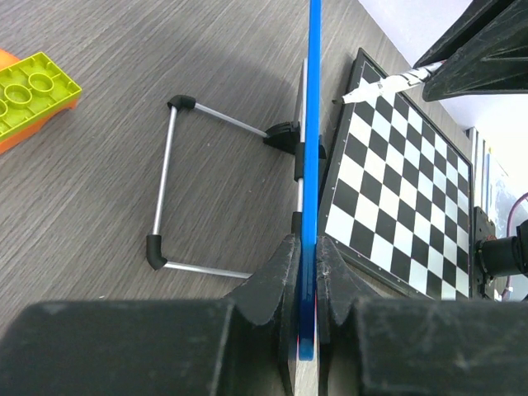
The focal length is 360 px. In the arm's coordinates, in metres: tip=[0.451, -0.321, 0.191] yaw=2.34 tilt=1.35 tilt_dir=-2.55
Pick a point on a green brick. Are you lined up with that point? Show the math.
Green brick: pixel (11, 98)
Where the gripper would land if lowered straight down: (170, 294)
Error right in the picture ≈ -0.125 m
Error up in the picture ≈ 0.100 m
Picture right, in the arm's axes = (cos(yaw), sin(yaw)) = (cos(2.34), sin(2.34)) = (-0.696, 0.718)
Picture up, in the arm's axes = (-sin(yaw), cos(yaw)) = (-0.718, -0.696)
Move = error right × picture right + error up × picture up = -0.125 × (-0.696, 0.718) + 0.100 × (-0.718, -0.696) = (0.015, -0.159) m
Goal = tip + move = (0.451, -0.321) + (0.015, -0.159) = (0.466, -0.480) m
Distance to move = √(0.015² + (-0.159)²) = 0.160 m
Lined up (within 0.02 m)? 0.160 ≥ 0.02, so no
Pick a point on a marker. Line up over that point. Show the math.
Marker: pixel (398, 82)
Where the gripper would land if lowered straight down: (170, 294)
Error right in the picture ≈ 0.050 m
Error up in the picture ≈ 0.101 m
Picture right, in the arm's axes = (cos(yaw), sin(yaw)) = (cos(2.34), sin(2.34)) = (-0.696, 0.718)
Picture up, in the arm's axes = (-sin(yaw), cos(yaw)) = (-0.718, -0.696)
Move = error right × picture right + error up × picture up = 0.050 × (-0.696, 0.718) + 0.101 × (-0.718, -0.696) = (-0.107, -0.034) m
Goal = tip + move = (0.451, -0.321) + (-0.107, -0.034) = (0.344, -0.355) m
Distance to move = √((-0.107)² + (-0.034)²) = 0.112 m
Already lined up (within 0.02 m)? 0.112 ≥ 0.02, so no
